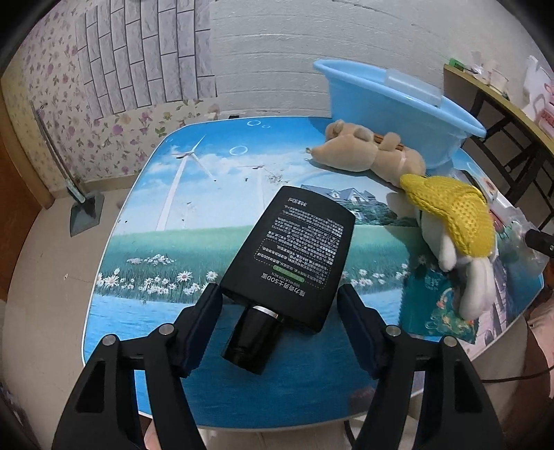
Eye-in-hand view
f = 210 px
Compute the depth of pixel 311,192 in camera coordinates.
146 mm
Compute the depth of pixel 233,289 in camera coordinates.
106 mm
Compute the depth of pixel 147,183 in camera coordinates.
200 mm
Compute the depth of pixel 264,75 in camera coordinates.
608 mm
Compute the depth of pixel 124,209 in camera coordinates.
176 mm
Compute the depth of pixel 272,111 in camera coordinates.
730 mm
